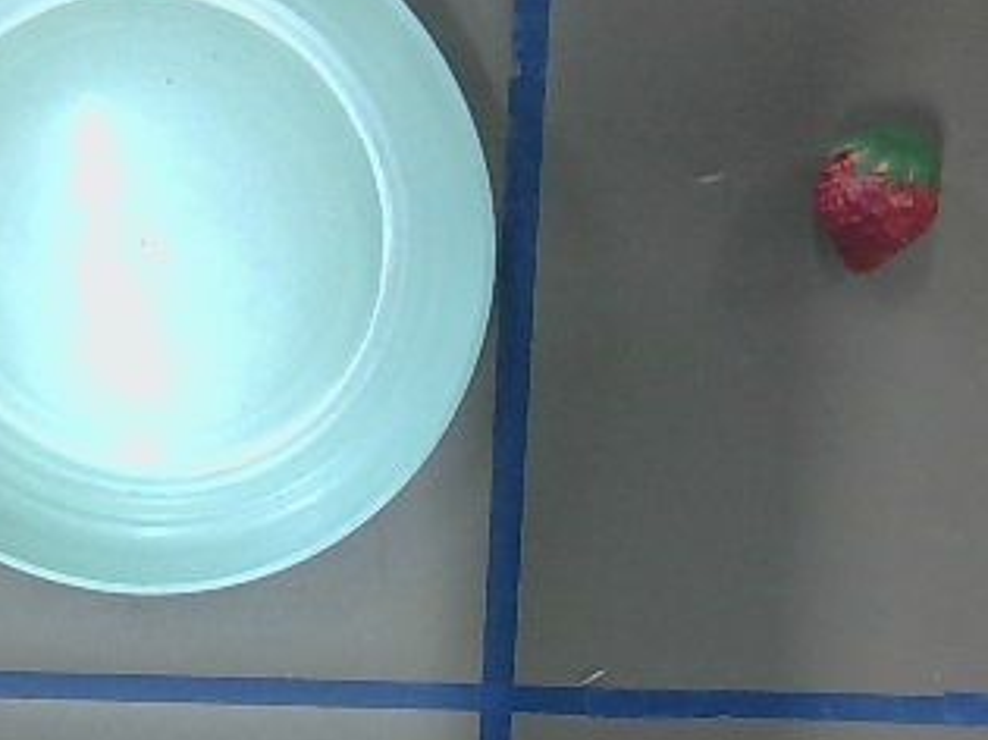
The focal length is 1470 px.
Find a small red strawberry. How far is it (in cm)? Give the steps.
Pixel: (879, 180)
Edges: (825, 228), (937, 153)
Size in pixels = √((937 − 825)² + (228 − 153)²) = 135 px
True size ≈ 3.7 cm
Distance from the camera = focal length × true size / size in pixels = 1470 × 3.7 / 135 = 40.3 cm
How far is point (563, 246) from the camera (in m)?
0.412
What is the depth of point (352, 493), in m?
0.419
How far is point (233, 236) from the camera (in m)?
0.411
